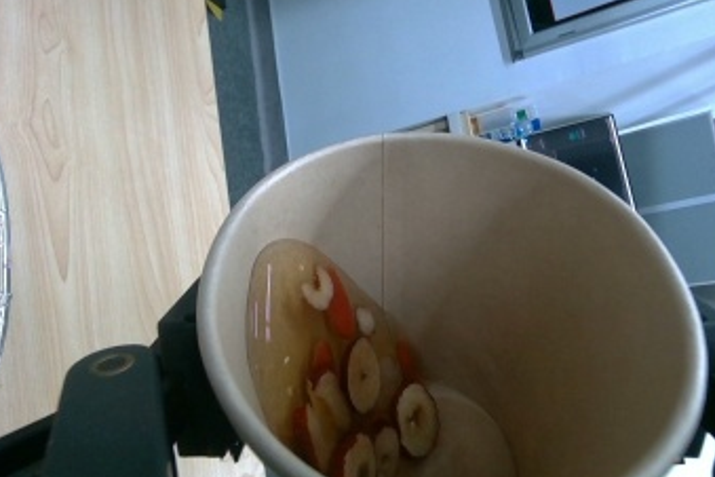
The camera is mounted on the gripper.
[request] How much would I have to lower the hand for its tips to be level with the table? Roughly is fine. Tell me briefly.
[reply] I'd estimate 29 cm.
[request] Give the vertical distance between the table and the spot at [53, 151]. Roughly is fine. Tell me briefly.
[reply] Its height is 0 cm.
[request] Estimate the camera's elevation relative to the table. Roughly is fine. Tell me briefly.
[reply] It's 32 cm up.
